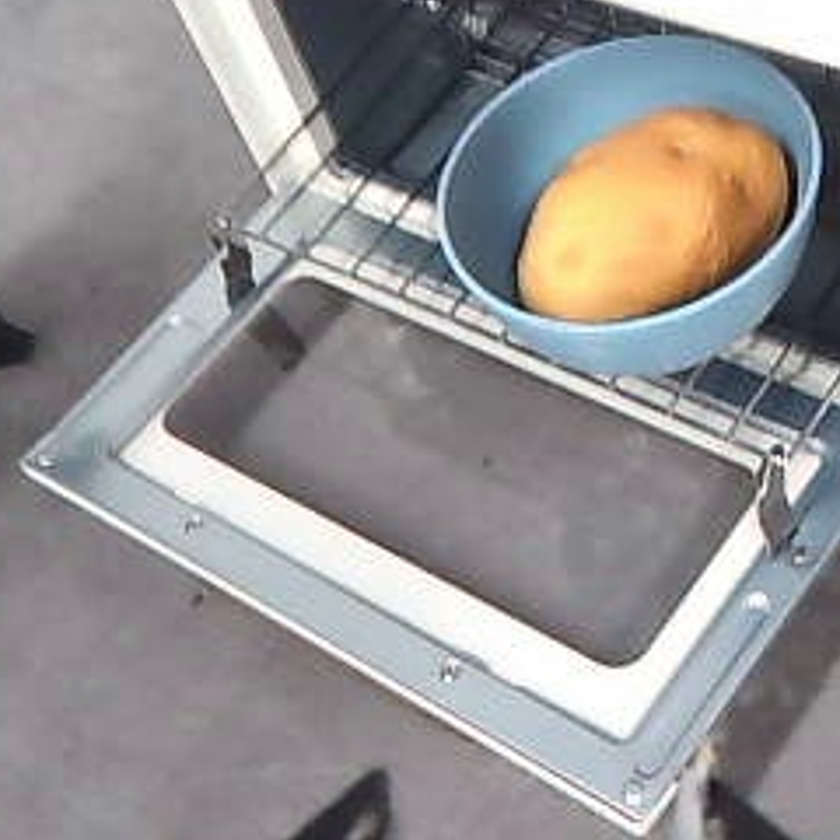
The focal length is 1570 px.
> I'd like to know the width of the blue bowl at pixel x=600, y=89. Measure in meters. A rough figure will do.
Probably around 0.12 meters.
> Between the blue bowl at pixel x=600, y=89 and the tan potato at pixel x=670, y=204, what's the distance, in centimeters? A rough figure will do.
About 6 centimeters.
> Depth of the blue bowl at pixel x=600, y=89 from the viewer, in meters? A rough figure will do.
0.51 meters.
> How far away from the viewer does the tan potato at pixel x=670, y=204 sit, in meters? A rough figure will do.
I'd say 0.47 meters.
